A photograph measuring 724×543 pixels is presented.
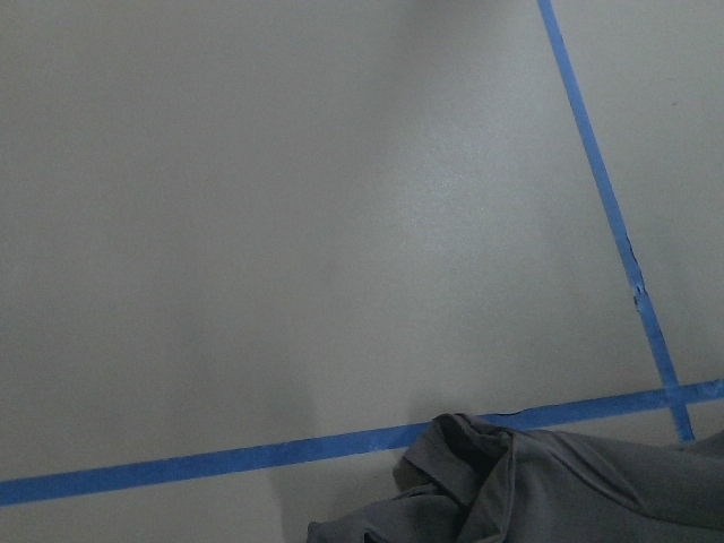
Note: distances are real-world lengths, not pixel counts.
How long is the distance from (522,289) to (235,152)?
0.578 feet

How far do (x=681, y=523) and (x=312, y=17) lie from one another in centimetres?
34.9

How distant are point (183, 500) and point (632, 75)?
37.6 cm

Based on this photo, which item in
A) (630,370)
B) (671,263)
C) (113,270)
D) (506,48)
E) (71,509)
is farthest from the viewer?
(506,48)

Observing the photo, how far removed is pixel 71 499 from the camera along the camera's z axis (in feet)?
0.739

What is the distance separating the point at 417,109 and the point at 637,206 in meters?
0.147

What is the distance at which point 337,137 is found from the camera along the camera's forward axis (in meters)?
0.306

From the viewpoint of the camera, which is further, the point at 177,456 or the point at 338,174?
the point at 338,174

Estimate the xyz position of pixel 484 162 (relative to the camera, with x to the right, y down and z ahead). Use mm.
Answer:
(73, -67, 316)

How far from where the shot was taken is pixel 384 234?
290mm

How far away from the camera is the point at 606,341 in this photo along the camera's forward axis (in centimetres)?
28.8

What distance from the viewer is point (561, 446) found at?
0.263 meters

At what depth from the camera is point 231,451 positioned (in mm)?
241

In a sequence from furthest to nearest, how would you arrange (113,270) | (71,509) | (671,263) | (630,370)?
(671,263), (630,370), (113,270), (71,509)

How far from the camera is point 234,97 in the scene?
305 millimetres

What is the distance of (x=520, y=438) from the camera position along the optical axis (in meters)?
0.258

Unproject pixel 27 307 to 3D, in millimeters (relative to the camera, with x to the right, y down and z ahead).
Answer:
(-159, 15, 249)

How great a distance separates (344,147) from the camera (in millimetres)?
305

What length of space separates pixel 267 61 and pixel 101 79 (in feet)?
0.309

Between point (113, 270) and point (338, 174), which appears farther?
point (338, 174)

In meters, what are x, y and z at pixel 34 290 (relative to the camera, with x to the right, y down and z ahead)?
(-0.158, 0.007, 0.252)

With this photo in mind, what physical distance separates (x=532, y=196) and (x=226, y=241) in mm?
178

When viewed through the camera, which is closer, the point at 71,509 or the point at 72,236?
the point at 71,509
